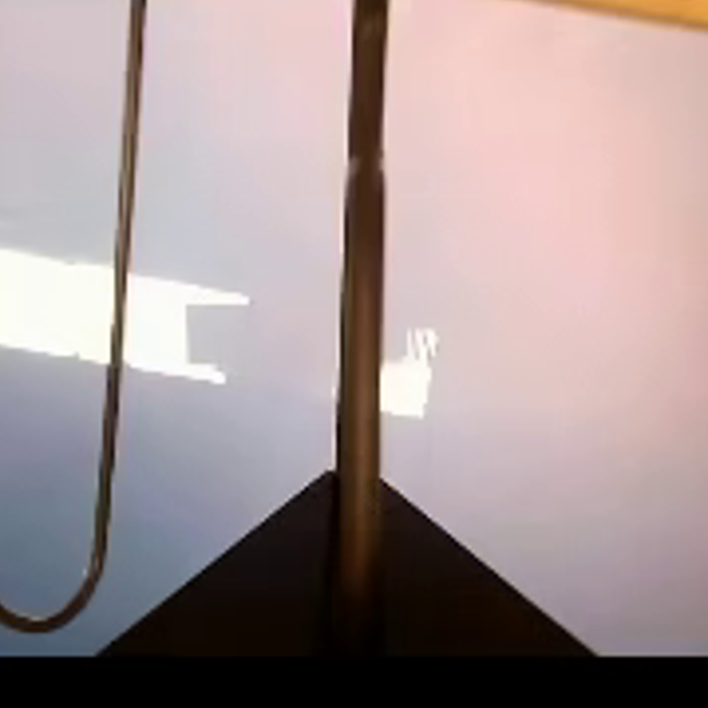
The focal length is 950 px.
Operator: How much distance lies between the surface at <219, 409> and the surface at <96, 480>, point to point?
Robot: 2.0 inches
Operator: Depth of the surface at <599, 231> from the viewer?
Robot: 12.9 inches
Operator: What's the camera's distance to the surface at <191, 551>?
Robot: 13.5 inches
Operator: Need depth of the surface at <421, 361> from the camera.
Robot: 13.1 inches
